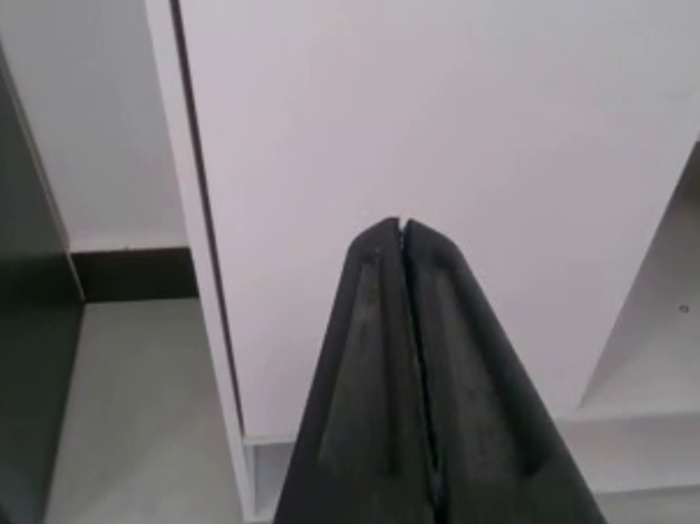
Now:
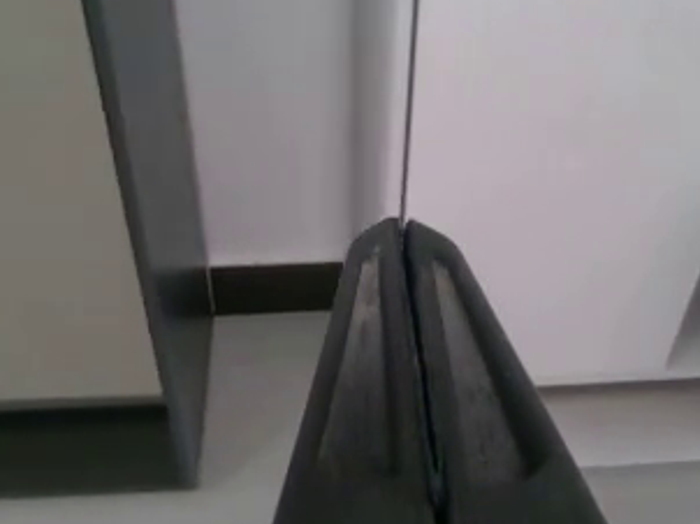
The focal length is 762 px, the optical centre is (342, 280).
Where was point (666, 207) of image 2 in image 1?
[568, 246]
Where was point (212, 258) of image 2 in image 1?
[72, 243]
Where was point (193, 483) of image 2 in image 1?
out of view
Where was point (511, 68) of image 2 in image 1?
[334, 84]
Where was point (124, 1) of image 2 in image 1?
out of view
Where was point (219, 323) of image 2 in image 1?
[90, 312]
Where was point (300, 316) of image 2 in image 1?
[185, 303]
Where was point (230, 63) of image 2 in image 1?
[53, 19]
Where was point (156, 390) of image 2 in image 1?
out of view
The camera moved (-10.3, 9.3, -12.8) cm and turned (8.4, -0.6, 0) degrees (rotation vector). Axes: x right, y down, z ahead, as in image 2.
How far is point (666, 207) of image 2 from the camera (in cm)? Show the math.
Match in image 1: (568, 246)
Lens distortion: small
Without the rotation = (568, 246) rotated by (-8.4, 0.6, 0) degrees = (578, 358)
Parallax in y = 358 - 207 = 151 px
Pixels from centre = 358 - 280 = 78 px
Depth = (focal length * move down - pixels from centre * move ahead) / parallax = (762 * 9.3 - 78 * (-12.8)) / 151 = (7086.6 - (-998.4)) / 151 = 8085 / 151 = 53.5 cm
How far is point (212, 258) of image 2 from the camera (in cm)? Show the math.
Match in image 1: (72, 243)
Lens distortion: small
Without the rotation = (72, 243) rotated by (-8.4, 0.6, 0) degrees = (80, 355)
Parallax in x = 80 - 212 = -132 px
Pixels from centre = 80 - 342 = -262 px
Depth = (focal length * move right - pixels from centre * move ahead) / parallax = (762 * (-10.3) - (-262) * (-12.8)) / (-132) = (-7848.6 - 3353.6) / (-132) = -11202.2 / (-132) = 84.9 cm
